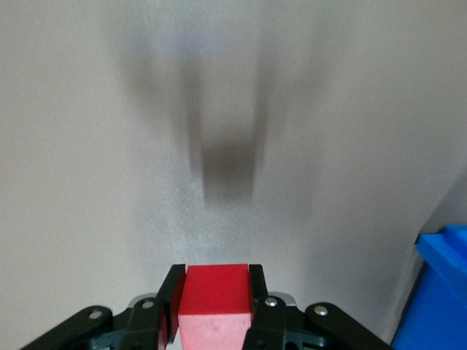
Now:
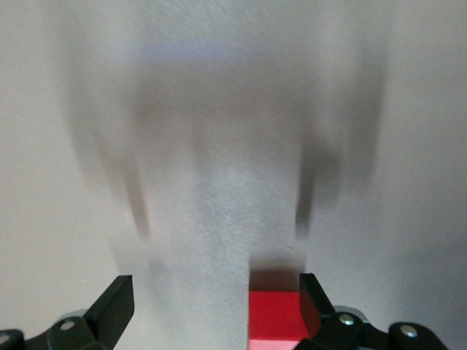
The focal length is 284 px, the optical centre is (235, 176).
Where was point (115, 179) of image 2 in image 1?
[131, 237]
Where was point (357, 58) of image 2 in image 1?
[295, 182]
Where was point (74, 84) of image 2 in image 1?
[112, 180]
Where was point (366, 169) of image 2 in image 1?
[297, 240]
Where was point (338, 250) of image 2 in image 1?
[277, 286]
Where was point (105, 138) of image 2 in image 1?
[128, 212]
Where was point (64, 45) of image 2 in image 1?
[110, 158]
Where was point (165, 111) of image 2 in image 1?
[172, 200]
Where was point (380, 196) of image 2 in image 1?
[305, 256]
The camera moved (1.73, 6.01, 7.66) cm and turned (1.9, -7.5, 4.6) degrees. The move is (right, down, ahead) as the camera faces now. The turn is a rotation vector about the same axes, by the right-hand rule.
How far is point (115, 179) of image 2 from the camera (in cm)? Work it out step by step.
Match in image 1: (131, 237)
Lens distortion: small
With the camera's turn undone = (131, 237) rotated by (-1.9, 7.5, -4.6) degrees = (176, 251)
Parallax in y = 251 − 179 = 72 px
Pixels from centre = 251 − 176 = 75 px
Depth = (focal length × move down − pixels from centre × move ahead) ÷ parallax = (284 × 6.01 − 75 × 7.66) ÷ 72 = (1706.84 − 574.5) ÷ 72 = 1132.34 ÷ 72 = 15.7 cm
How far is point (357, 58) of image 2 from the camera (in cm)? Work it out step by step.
Match in image 1: (295, 182)
Lens distortion: small
With the camera's turn undone = (295, 182) rotated by (-1.9, 7.5, -4.6) degrees = (336, 185)
Parallax in y = 185 − 58 = 127 px
Pixels from centre = 185 − 176 = 9 px
Depth = (focal length × move down − pixels from centre × move ahead) ÷ parallax = (284 × 6.01 − 9 × 7.66) ÷ 127 = (1706.84 − 68.94) ÷ 127 = 1637.9 ÷ 127 = 12.9 cm
